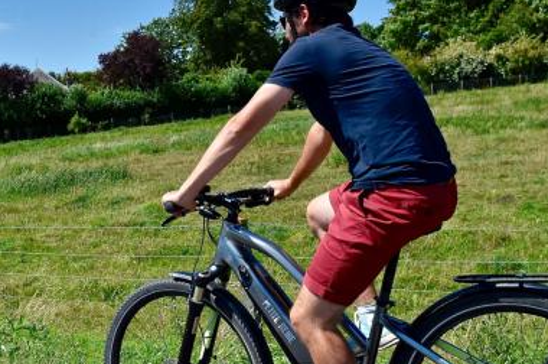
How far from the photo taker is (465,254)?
14.4 m

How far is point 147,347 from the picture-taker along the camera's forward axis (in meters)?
4.31

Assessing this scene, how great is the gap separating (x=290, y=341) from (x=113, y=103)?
56.3 m

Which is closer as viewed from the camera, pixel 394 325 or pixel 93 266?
pixel 394 325

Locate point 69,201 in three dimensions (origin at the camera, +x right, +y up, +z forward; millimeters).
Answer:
(-5860, -563, 23823)

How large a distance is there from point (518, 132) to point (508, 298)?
84.1 ft

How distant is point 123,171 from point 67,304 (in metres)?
15.8

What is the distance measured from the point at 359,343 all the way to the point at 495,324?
512mm

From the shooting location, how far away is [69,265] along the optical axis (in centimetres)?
1587

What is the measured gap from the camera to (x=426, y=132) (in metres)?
3.10

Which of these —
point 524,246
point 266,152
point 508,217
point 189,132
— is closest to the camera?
point 524,246

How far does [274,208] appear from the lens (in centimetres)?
2031

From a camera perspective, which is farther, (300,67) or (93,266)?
(93,266)

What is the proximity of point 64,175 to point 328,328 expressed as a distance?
82.6 ft

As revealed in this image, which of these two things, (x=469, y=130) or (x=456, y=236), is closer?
(x=456, y=236)

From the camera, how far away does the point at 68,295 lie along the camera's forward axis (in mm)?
13472

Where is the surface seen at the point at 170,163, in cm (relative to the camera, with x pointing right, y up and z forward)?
(-361, 63, 2931)

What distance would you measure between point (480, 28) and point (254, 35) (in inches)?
802

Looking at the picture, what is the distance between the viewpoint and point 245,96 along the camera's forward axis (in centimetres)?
6278

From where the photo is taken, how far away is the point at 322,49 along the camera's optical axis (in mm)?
3158

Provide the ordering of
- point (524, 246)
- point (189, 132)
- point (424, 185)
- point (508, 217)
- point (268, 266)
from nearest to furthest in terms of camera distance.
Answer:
point (424, 185) → point (268, 266) → point (524, 246) → point (508, 217) → point (189, 132)

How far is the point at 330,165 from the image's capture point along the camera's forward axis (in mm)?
24506

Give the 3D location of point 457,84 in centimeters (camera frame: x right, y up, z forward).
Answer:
(1156, 619, 5540)
